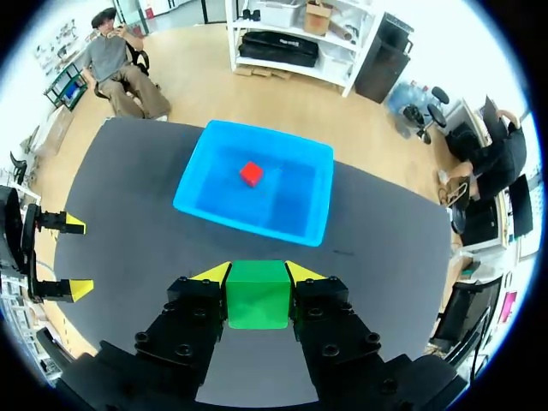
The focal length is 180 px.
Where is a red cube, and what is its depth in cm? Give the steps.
Location: (252, 172)
Edge pixels: (244, 166), (259, 181)
Size in the image = sqrt((259 - 244)^2 + (181 - 166)^2) = 21 px
Physical size ≈ 3.7 cm
Depth = focal length * physical size / size in the image = 180 * 3.7 / 21 = 31.7 cm
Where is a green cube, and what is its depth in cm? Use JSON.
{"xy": [257, 295], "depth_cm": 8.7}
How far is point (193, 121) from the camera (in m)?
1.283
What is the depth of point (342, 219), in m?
0.325
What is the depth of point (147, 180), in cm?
33.4
